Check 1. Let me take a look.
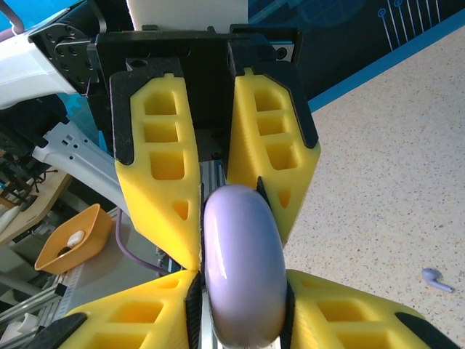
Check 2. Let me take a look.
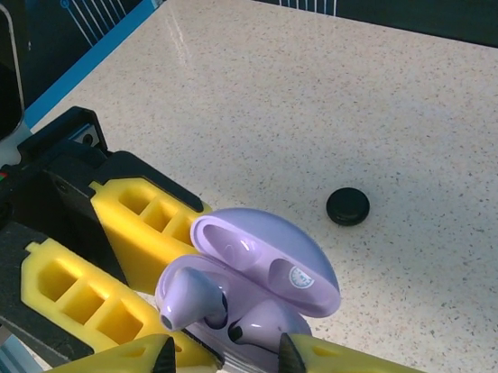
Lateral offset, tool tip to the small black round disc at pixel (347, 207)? Probably 0.15 m to the right.
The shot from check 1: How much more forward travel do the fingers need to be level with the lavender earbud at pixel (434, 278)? The lavender earbud at pixel (434, 278): 0.17 m.
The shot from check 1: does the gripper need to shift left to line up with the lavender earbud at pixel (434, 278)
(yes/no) no
